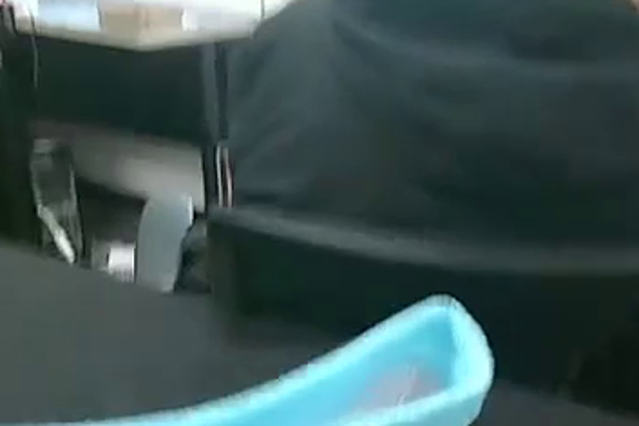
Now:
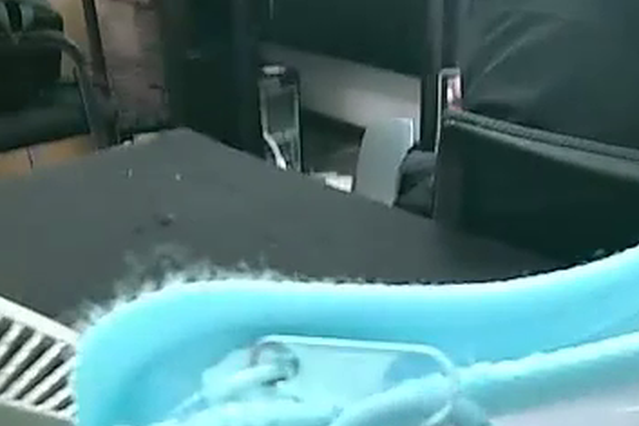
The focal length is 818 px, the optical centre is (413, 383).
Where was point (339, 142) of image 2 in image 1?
[121, 212]
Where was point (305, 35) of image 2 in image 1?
[74, 109]
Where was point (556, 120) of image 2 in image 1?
[317, 207]
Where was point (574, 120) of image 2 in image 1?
[333, 207]
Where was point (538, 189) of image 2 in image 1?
[306, 270]
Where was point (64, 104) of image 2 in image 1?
out of view
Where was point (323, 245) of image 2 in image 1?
[98, 335]
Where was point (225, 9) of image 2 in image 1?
out of view
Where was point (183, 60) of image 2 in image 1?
out of view
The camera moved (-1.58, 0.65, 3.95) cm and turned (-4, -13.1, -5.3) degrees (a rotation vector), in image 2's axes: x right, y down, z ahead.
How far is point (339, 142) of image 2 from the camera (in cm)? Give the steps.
In image 1: (121, 212)
Lens distortion: small
Without the rotation = (121, 212) rotated by (4, 13.1, 5.3) degrees = (334, 144)
Shift in x = 334 - 339 = -5 px, too small to triangulate
Depth ≈ 220.2 cm
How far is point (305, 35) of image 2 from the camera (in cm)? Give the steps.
In image 1: (74, 109)
Lens distortion: small
Without the rotation = (74, 109) rotated by (4, 13.1, 5.3) degrees = (299, 42)
Shift in y = 42 - 35 = 7 px, too small to triangulate
Depth ≈ 226.9 cm
